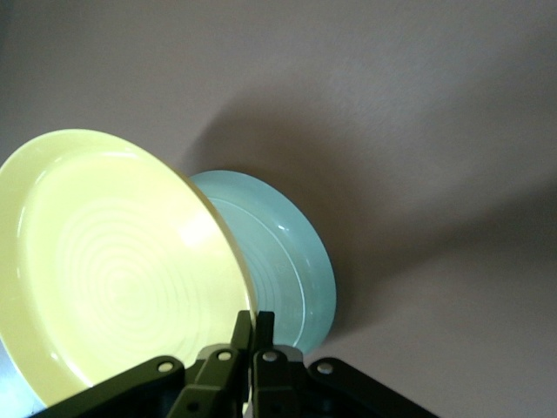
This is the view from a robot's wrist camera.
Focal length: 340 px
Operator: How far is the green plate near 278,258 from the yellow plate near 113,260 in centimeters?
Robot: about 11.1 cm
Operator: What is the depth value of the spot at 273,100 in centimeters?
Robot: about 22.9 cm
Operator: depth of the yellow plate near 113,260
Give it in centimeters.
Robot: about 18.7 cm
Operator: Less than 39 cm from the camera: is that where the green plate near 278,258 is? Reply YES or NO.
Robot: YES
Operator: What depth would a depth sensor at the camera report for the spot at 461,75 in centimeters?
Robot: about 17.5 cm
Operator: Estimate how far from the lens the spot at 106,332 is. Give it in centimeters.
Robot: about 20.3 cm
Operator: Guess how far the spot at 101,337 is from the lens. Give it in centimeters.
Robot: about 20.6 cm
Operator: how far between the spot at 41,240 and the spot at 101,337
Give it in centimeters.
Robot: about 6.9 cm
